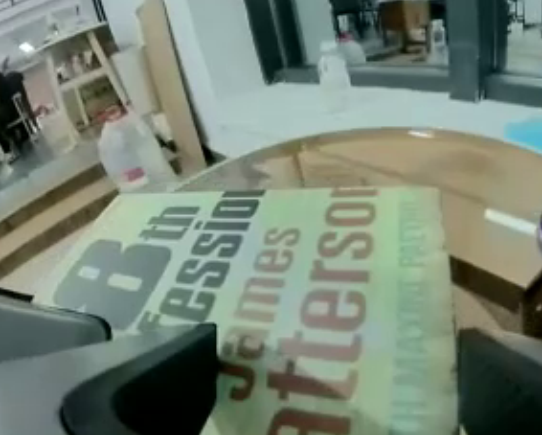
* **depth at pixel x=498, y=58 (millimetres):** 538
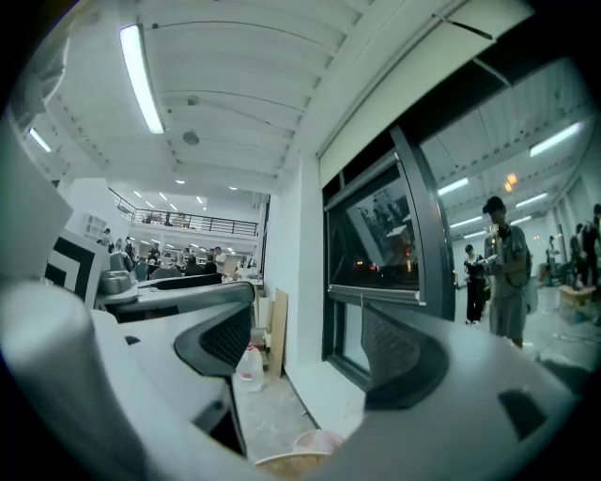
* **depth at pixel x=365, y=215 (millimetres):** 956
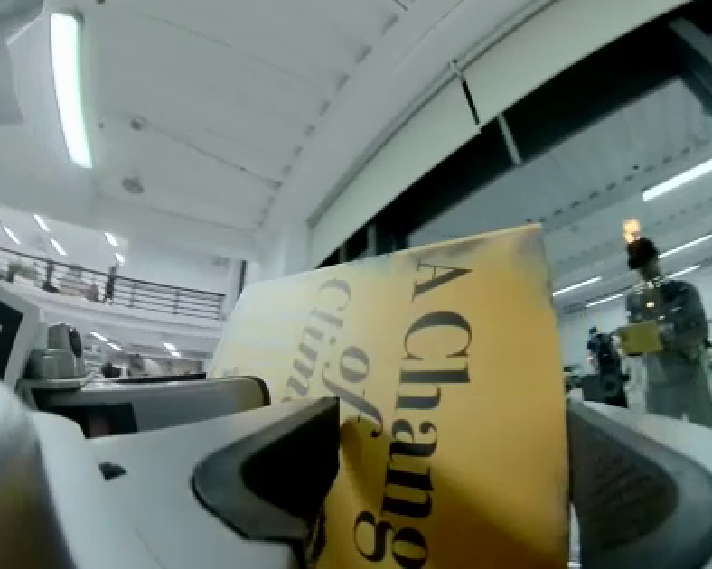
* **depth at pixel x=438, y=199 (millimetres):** 1440
